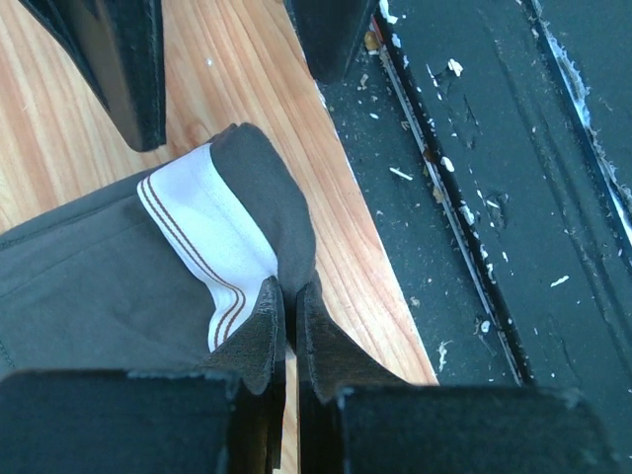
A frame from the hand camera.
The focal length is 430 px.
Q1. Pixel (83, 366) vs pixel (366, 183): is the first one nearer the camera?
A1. yes

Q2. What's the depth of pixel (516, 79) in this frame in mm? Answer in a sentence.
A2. Pixel (516, 79) lies at roughly 193 millimeters from the camera.

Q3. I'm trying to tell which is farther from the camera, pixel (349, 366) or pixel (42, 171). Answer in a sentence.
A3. Of pixel (349, 366) and pixel (42, 171), the camera is farther from pixel (42, 171).

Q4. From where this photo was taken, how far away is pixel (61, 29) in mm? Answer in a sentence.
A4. From the lens, pixel (61, 29) is about 97 millimeters away.

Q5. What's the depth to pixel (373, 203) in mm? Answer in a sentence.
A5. Seen from the camera, pixel (373, 203) lies at a depth of 207 millimeters.

